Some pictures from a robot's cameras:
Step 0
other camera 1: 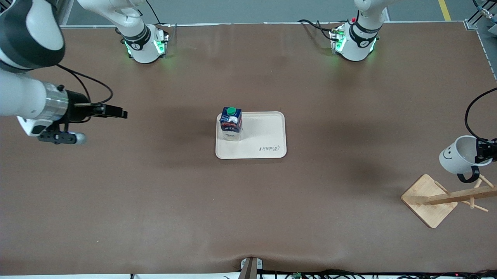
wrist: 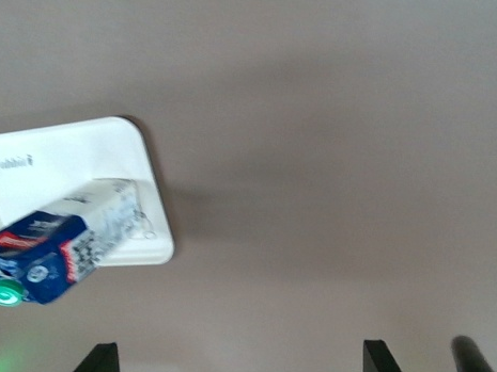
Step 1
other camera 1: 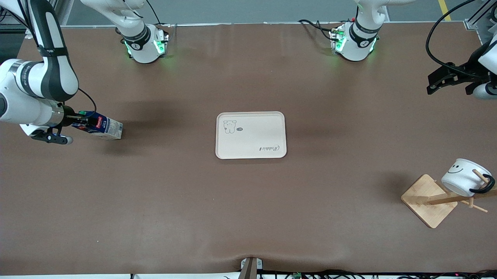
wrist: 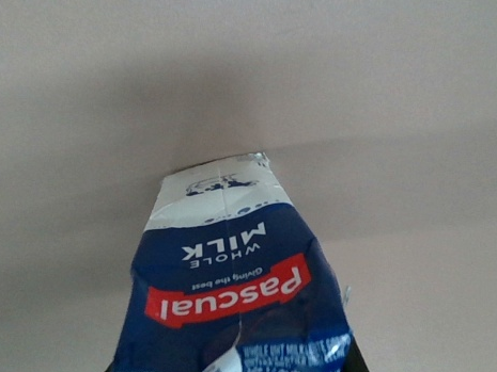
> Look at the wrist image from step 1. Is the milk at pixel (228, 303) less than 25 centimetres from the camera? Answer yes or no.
Yes.
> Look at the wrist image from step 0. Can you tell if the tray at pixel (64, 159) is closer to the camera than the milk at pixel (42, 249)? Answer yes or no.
No.
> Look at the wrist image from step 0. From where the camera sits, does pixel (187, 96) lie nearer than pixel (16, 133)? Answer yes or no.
Yes.
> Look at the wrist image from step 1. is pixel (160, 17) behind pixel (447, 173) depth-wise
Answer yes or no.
No.
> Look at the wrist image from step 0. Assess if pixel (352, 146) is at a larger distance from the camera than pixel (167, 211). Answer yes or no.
No.
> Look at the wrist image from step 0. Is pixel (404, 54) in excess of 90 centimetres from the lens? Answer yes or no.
No.
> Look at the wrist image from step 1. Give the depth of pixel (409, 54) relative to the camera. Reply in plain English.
Depth: 25.8 centimetres.
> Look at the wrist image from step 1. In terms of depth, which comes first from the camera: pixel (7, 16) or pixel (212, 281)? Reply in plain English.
That would be pixel (212, 281).
